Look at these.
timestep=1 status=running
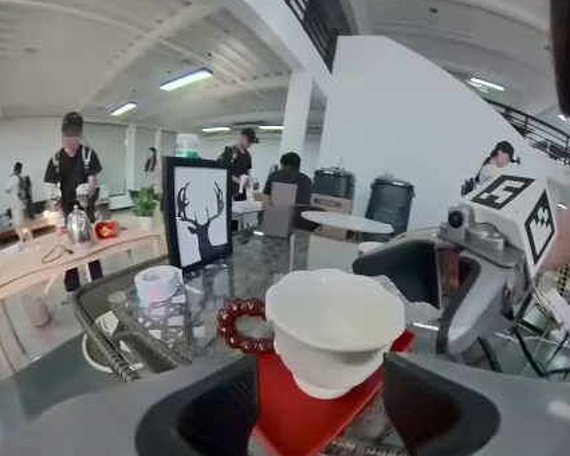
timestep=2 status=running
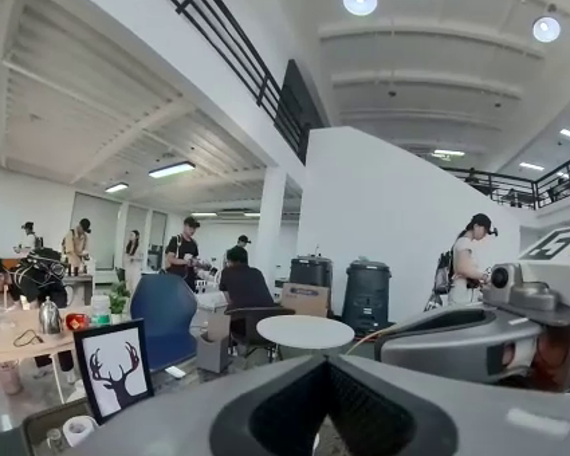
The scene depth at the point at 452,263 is 1.31 m.
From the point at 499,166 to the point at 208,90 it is 7.44 m.
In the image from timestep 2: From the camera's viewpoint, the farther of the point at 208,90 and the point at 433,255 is the point at 433,255.
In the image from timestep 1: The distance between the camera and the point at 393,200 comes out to 2.27 m.
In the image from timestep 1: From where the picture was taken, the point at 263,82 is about 3.11 m away.
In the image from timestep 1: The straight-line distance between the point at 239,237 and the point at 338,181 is 2.27 m.
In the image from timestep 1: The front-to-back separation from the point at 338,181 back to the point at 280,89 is 0.55 m.
